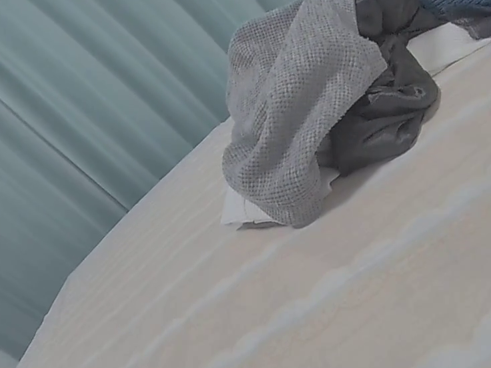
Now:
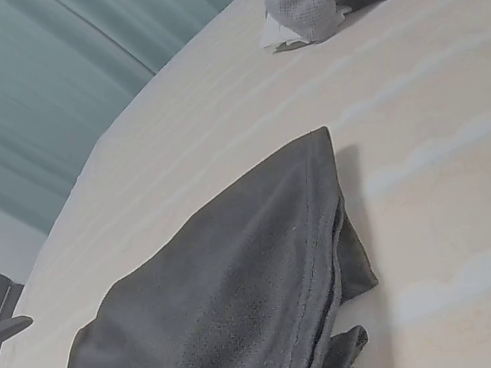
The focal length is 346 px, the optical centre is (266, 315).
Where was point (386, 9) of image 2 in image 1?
[394, 179]
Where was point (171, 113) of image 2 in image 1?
[128, 279]
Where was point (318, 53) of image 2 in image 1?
[300, 248]
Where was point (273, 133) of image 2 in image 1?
out of view
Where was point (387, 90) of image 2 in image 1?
out of view
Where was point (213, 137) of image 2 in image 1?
[161, 356]
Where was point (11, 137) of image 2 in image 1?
out of view
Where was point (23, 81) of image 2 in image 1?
out of view
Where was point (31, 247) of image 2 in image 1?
out of view
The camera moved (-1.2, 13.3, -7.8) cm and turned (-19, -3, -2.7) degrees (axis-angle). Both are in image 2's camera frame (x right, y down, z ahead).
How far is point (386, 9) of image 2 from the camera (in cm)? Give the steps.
Same point in image 1: (394, 179)
Lens distortion: too large to triangulate
Estimated depth: about 23.7 cm
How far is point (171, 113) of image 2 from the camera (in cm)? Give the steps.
Same point in image 1: (128, 279)
Lens distortion: too large to triangulate
Estimated depth: about 56.6 cm
